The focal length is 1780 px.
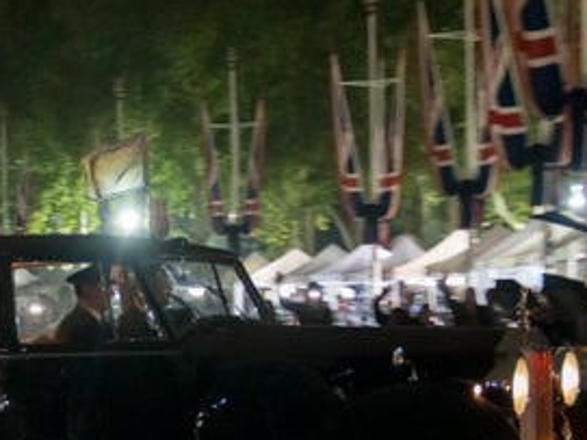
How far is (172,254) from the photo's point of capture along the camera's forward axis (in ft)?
34.9

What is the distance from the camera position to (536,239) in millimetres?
34697

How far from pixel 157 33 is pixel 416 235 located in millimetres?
10115

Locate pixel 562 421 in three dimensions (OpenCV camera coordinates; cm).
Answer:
(151, 113, 1012)

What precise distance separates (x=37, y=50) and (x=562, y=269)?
3281cm

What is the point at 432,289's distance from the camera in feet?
126

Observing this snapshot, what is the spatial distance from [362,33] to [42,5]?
64.2 ft

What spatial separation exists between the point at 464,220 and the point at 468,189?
53 centimetres

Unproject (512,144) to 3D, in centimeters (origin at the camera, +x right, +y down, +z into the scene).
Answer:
(324, -112, 2655)

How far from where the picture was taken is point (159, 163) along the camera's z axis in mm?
54110

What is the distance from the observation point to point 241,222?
43.6 m

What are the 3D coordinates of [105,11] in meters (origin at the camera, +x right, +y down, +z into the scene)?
(-6.03, -6.66, 56.78)

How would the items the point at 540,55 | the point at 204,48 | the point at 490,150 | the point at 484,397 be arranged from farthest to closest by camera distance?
the point at 204,48
the point at 490,150
the point at 540,55
the point at 484,397

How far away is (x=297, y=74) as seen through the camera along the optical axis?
49.4 m

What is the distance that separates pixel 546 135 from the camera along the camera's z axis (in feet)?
79.8

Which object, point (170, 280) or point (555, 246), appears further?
point (555, 246)

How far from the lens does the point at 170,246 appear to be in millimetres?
10732

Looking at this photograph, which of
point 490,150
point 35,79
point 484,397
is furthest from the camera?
point 35,79

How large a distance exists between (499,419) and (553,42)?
570 inches

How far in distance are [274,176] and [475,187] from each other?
20.7m

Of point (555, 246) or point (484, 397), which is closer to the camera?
point (484, 397)

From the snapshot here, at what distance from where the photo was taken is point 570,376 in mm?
10361

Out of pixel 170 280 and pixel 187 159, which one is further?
pixel 187 159
